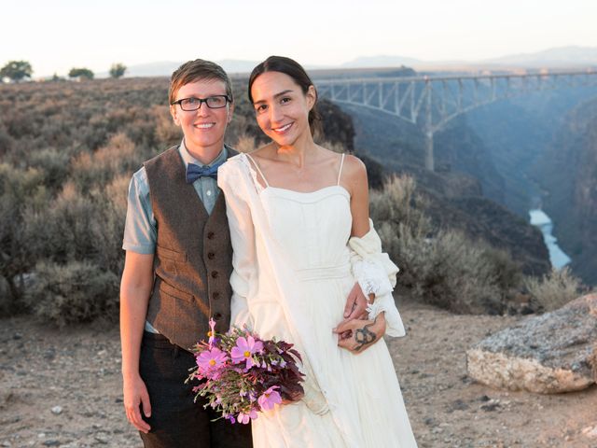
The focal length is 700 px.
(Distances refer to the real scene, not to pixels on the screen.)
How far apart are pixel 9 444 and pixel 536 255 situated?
108ft

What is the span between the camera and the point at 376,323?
84.3 inches

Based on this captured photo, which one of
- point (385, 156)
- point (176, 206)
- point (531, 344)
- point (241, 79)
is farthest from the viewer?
point (385, 156)

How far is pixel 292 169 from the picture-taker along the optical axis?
2180 mm

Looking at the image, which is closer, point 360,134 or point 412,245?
point 412,245

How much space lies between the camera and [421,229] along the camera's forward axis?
8477 millimetres

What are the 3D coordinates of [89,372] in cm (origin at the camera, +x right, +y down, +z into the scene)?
(-156, 111, 524)

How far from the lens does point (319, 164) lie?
2221mm

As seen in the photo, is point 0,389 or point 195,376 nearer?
point 195,376

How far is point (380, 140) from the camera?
58.5m

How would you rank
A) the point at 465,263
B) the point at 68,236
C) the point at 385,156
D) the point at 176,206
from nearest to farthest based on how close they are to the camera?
1. the point at 176,206
2. the point at 68,236
3. the point at 465,263
4. the point at 385,156

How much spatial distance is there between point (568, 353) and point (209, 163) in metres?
2.81

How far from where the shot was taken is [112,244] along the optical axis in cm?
678

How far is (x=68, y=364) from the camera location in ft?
17.7

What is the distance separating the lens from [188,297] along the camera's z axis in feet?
6.88

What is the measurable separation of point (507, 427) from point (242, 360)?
8.21 ft

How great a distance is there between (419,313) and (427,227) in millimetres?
2612

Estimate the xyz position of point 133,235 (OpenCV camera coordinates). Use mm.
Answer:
(-494, 35, 2109)

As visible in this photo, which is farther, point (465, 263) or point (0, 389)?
point (465, 263)

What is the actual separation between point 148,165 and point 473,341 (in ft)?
13.1

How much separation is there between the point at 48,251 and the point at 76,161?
14.1 ft

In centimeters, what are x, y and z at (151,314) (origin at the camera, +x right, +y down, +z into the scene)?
(-45, 28, 215)

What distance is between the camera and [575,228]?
64.8 metres
